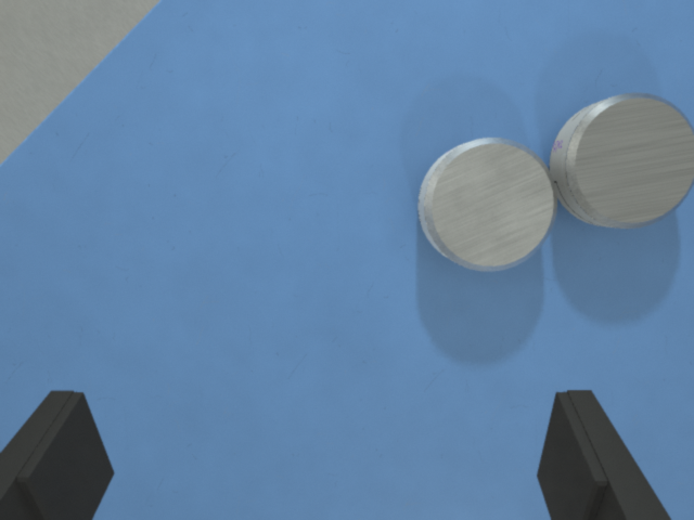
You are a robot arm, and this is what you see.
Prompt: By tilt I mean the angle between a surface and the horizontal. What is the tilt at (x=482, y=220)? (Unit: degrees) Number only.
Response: 0

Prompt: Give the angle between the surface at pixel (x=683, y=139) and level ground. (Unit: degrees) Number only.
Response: 0

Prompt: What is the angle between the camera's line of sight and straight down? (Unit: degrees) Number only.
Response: 7

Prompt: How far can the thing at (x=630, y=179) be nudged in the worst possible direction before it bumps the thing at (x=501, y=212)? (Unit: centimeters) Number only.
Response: 0.8

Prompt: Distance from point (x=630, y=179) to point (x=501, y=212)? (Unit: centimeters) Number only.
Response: 8.3

